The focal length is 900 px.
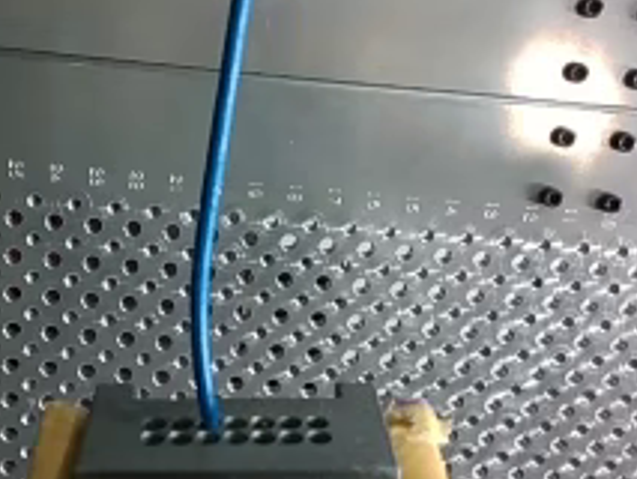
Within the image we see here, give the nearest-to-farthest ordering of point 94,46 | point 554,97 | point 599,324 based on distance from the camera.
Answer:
point 94,46 < point 554,97 < point 599,324

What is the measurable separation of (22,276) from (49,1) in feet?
0.44

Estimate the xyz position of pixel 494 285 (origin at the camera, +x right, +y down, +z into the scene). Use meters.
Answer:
(0.091, 0.024, 0.477)

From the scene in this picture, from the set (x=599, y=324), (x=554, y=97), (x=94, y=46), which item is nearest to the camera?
(x=94, y=46)

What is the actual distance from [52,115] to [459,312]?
0.23 m

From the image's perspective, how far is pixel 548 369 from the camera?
49.2 cm

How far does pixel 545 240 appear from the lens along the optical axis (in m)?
0.48

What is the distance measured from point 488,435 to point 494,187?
0.453 feet

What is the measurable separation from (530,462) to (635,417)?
6.0 centimetres

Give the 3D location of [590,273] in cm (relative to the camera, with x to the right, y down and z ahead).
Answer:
(13.9, 1.8, 48.2)

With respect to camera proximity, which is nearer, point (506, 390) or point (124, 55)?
point (124, 55)

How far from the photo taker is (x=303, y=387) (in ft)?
1.59

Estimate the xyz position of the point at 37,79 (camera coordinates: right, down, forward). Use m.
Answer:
(-0.135, -0.077, 0.428)

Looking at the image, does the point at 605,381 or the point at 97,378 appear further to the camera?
the point at 605,381

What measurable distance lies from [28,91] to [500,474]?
0.32 m

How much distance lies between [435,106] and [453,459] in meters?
0.19

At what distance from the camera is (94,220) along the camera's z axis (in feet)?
1.48

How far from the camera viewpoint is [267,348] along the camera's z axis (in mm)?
473

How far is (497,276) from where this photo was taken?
0.48 metres

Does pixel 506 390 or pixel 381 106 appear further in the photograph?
pixel 506 390

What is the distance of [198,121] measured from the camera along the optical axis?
441mm

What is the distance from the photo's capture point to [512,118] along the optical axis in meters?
0.46

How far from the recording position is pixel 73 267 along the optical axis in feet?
1.48
